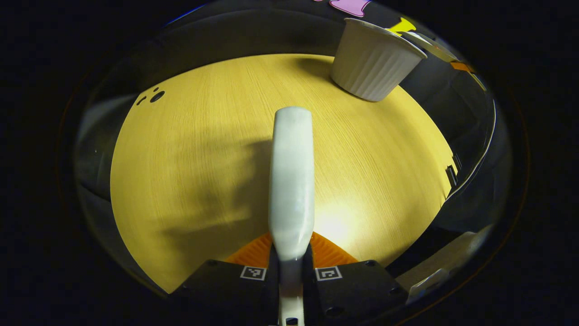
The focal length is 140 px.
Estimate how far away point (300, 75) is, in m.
0.26
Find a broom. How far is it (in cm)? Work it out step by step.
Position in the image: (291, 181)
Opposite edges: (268, 215), (314, 216)
Size in the image = sqrt((314 - 268)^2 + (216 - 215)^2) = 46 px
Real size: about 3.3 cm
Depth = focal length * real size / size in the image = 140 * 3.3 / 46 = 10.0 cm
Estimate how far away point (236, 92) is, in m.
0.22
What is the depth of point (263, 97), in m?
0.22
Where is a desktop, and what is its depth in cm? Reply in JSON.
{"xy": [190, 158], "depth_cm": 16.9}
